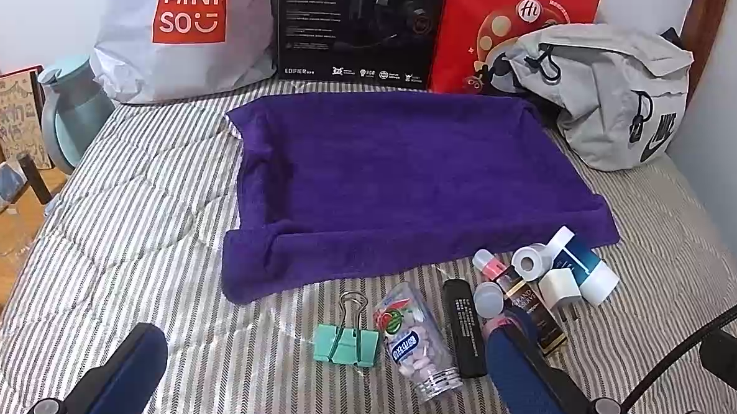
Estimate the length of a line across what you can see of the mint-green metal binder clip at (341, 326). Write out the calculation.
True size ~ 3.9 cm
Endpoints: (320, 324), (378, 331)
Apparent size = sqrt((378 - 320)**2 + (331 - 324)**2) = 58 px
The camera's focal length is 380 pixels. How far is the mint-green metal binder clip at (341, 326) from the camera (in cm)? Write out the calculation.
Depth = focal length * true size / apparent size = 380 * 3.9 / 58 = 25.6 cm
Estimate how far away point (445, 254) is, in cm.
30.1
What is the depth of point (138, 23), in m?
0.37
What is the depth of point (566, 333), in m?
0.26
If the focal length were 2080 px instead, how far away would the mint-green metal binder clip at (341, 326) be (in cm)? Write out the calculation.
Depth = focal length * true size / apparent size = 2080 * 3.9 / 58 = 139.9 cm
